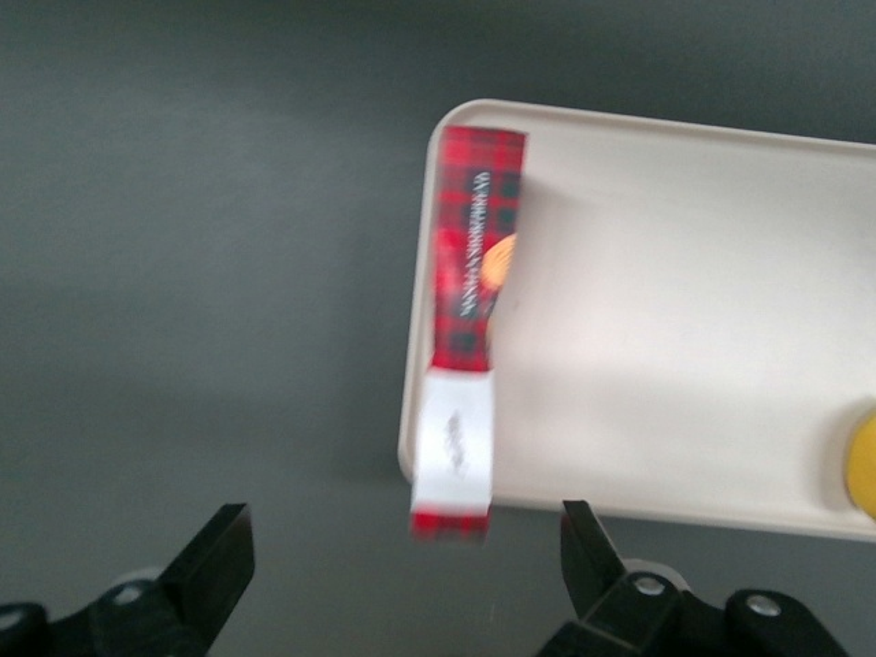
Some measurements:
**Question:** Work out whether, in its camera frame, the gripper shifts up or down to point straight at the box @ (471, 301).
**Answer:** up

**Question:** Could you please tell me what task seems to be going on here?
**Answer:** A two-fingered gripper seems to be moving items into or out of a tray.

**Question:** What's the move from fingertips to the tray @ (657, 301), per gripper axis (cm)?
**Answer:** 16.2 right; 4.1 up; 21.1 forward

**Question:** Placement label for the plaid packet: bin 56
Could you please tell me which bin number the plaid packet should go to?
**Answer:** The plaid packet should go to bin 56.

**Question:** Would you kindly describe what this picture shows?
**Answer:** A red plaid packet with a white band lies across the left end of an off-white tray on a dark surface, with part of a yellow object at the right edge and two black gripper fingers at the bottom.

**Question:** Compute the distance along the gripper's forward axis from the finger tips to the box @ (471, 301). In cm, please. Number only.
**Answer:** 12.8

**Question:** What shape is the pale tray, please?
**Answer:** Rectangular with rounded corners

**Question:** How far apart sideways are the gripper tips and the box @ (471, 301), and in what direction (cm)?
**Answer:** 2.9 right

